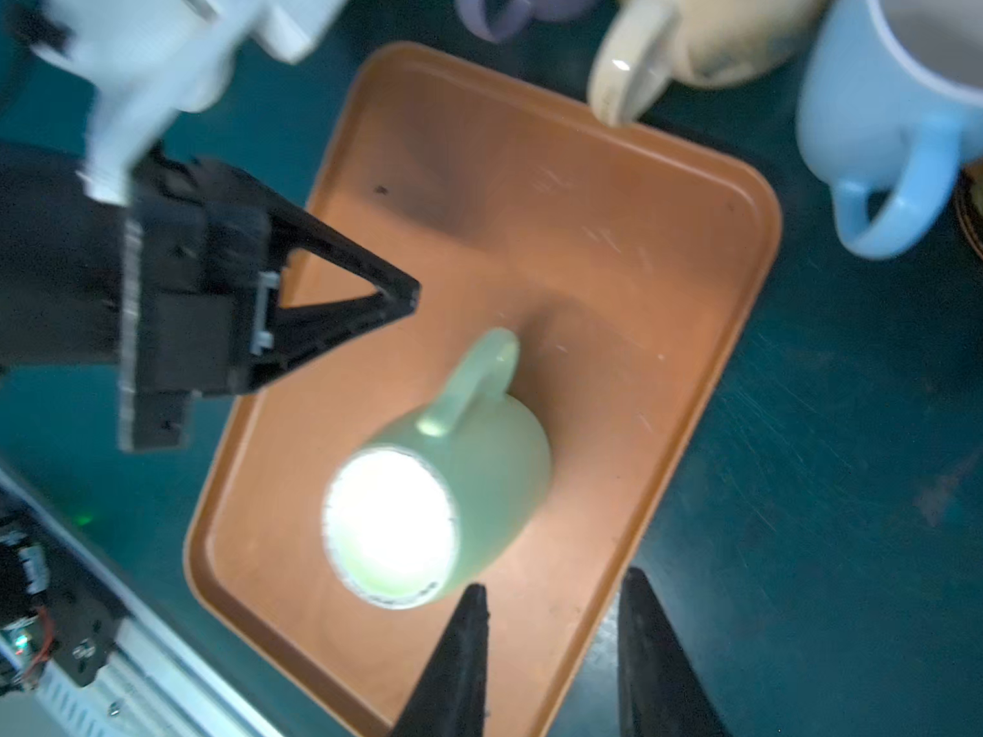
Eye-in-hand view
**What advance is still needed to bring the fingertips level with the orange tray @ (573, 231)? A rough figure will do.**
Measured along the approach axis, the fingertips are short of the orange tray by 20 cm.

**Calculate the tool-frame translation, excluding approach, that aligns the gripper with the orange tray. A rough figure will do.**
For the TCP to aim directly at the orange tray, the required in-plane correction is 2 cm to the right and 4 cm up.

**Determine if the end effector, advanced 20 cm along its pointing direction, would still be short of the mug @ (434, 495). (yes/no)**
No

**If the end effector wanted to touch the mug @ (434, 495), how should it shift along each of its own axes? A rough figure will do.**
The hand-frame displacement from the fingertips to the mug @ (434, 495) is 4 cm to the left, 3 cm down and 6 cm forward.

